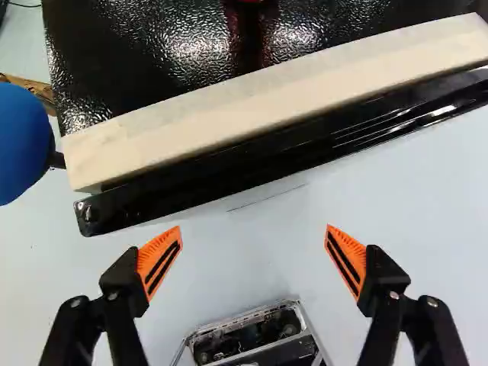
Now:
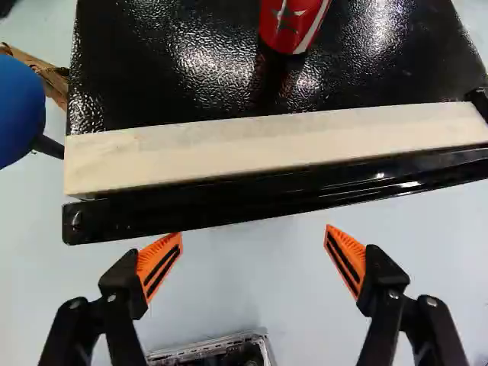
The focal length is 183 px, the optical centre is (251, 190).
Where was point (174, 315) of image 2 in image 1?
[211, 293]
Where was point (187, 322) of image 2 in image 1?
[224, 298]
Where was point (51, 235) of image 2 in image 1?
[89, 241]
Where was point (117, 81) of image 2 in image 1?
[93, 74]
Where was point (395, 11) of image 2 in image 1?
out of view
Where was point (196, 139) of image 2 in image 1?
[178, 114]
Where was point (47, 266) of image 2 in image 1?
[92, 268]
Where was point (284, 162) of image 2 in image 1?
[270, 120]
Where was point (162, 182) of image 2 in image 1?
[154, 163]
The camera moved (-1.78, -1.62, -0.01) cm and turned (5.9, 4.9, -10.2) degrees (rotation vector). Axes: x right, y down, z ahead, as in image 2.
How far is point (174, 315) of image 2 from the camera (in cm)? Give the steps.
In image 1: (211, 293)
Lens distortion: small
Corrected for the turn = (211, 293) rotated by (-5.9, -4.9, 10.2) degrees = (170, 311)
Disparity in x = 170 - 174 = -4 px, too small to triangulate
Depth by eye: about 80.0 cm
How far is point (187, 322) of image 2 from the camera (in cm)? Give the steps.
In image 1: (224, 298)
Lens distortion: small
Corrected for the turn = (224, 298) rotated by (-5.9, -4.9, 10.2) degrees = (183, 319)
Disparity in x = 183 - 187 = -4 px, too small to triangulate
Depth by eye: about 80.2 cm
